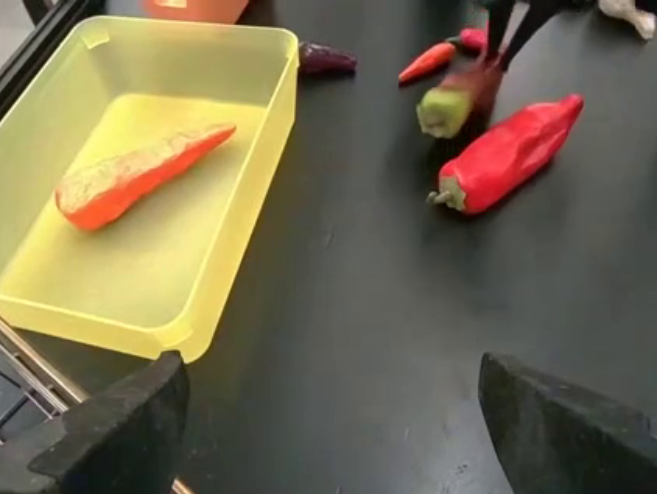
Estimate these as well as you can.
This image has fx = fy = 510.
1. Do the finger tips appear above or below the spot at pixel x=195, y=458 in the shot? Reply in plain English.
The finger tips appear above the spot at pixel x=195, y=458 in the shot.
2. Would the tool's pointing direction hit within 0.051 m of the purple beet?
no
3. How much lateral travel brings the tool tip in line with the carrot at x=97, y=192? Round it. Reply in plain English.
Compared with the fingertips, the carrot at x=97, y=192 sits off to the side by 0.15 m left.
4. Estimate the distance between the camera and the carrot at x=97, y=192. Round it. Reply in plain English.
The camera's distance to the carrot at x=97, y=192 comes out to 0.35 m.
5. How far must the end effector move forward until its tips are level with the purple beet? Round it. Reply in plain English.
For the fingertips to be even with the purple beet, the arm must advance 0.37 m.
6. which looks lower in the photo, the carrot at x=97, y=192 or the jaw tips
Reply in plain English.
In the photo, the jaw tips appear lower than the carrot at x=97, y=192.
